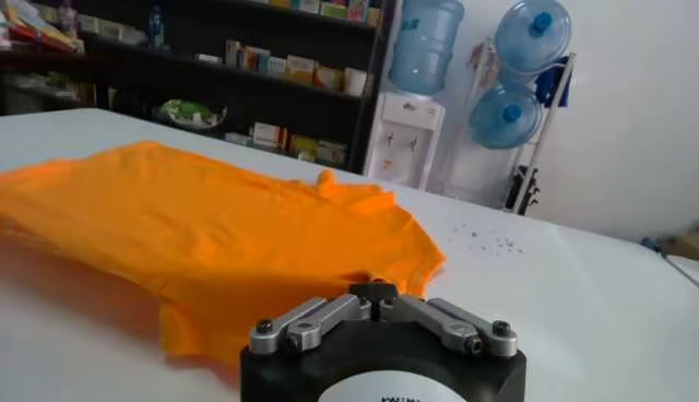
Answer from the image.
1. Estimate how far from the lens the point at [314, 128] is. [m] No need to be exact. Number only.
2.0
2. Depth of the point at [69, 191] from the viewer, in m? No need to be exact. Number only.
0.5
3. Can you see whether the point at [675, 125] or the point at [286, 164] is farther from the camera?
point at [675, 125]
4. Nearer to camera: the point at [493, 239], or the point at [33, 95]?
point at [493, 239]
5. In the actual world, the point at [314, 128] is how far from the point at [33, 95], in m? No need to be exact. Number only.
1.7
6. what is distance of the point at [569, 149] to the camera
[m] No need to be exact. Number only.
1.8
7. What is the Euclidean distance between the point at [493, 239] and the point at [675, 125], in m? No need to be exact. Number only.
1.8
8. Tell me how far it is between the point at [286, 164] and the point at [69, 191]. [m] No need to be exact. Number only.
0.4
